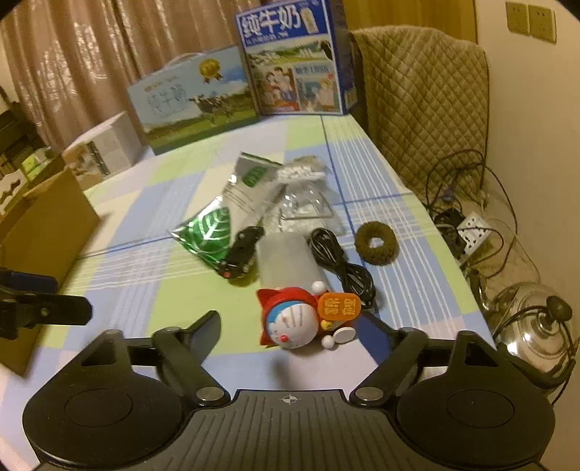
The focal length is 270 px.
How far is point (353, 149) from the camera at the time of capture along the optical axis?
421 mm

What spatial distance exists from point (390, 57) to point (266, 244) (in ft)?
1.95

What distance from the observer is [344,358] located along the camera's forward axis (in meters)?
0.20

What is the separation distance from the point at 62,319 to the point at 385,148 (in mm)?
737

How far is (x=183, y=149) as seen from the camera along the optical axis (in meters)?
0.58

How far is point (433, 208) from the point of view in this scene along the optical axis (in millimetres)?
726

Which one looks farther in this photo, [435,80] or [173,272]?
[435,80]

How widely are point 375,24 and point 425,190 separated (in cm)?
50.2

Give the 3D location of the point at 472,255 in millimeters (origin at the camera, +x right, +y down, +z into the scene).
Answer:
(468, 17, 576)

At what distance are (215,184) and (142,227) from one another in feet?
0.45

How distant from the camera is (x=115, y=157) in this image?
1.838 feet

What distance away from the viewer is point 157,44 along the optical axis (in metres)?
1.06

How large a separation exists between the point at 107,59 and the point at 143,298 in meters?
1.68

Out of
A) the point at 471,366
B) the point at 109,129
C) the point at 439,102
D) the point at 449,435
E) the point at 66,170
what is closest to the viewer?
the point at 449,435

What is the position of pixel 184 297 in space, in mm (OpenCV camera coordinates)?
(-112, 52, 271)

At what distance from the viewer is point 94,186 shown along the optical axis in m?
0.59

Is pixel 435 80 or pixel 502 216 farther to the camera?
pixel 502 216

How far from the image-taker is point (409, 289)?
0.23m

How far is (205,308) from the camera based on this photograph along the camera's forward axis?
0.26 m

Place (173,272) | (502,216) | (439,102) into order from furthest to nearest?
(502,216)
(439,102)
(173,272)

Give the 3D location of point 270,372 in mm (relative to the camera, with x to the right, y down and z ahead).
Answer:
(-15, 98, 199)

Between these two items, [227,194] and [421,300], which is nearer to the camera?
[421,300]

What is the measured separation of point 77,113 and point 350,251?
1949mm
